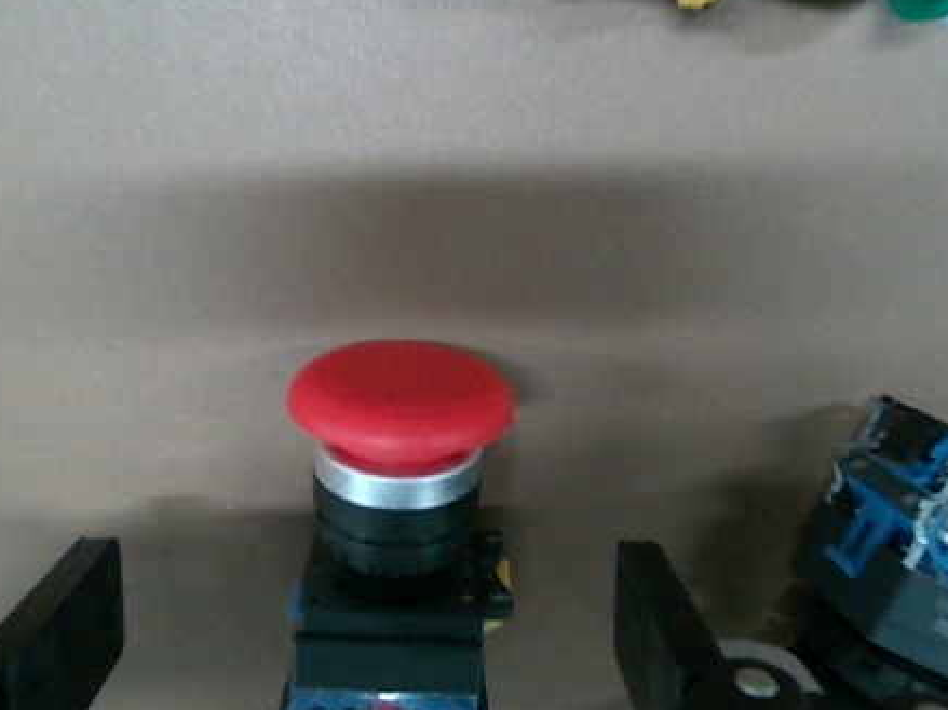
lateral offset of the red-capped button from the gripper fingers (centimeters)? Format: JSON Positive means left. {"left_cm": -0.6}
In the wrist-mounted camera's frame, is an up or a down shift needed to point at the red-capped button? Format: JSON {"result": "up"}
Depth estimate for the red-capped button, please. (Unit: centimeters) Format: JSON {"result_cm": 14.3}
